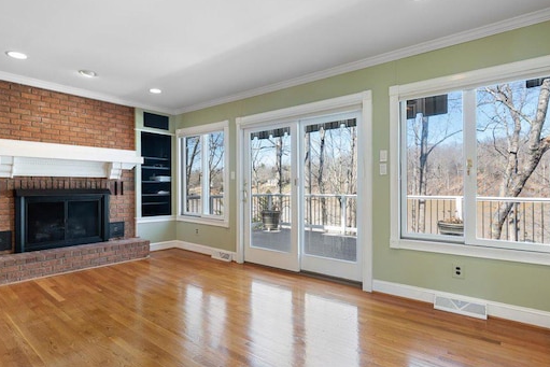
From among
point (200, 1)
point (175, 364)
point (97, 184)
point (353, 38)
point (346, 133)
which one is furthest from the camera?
point (97, 184)

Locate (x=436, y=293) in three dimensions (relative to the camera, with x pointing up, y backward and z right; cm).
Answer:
(-107, -306, 156)

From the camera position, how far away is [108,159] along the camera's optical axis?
14.9 feet

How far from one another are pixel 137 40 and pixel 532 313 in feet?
14.0

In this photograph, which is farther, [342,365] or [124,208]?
[124,208]

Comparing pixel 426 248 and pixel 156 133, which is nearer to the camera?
pixel 426 248

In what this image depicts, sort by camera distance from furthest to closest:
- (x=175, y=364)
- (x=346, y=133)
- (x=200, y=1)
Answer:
(x=346, y=133), (x=200, y=1), (x=175, y=364)

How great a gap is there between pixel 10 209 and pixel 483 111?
5.56 meters

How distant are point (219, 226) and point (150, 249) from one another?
4.43 feet

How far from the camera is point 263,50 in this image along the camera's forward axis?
3.22 metres

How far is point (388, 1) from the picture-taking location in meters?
2.40

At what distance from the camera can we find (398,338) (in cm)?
240

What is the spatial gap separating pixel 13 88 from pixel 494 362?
575cm

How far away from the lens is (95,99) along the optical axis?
4.74m

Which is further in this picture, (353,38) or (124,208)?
(124,208)

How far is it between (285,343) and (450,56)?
2978 mm

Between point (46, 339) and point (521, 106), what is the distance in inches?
171

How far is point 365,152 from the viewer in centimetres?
350

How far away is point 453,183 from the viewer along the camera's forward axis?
10.2ft

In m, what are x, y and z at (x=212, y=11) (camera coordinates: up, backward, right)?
(1.38, -2.48, -0.51)

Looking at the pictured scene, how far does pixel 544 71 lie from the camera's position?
2.62m

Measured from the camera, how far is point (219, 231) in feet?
16.7

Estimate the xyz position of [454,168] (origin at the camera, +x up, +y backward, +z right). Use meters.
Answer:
(0.15, -3.10, 1.75)
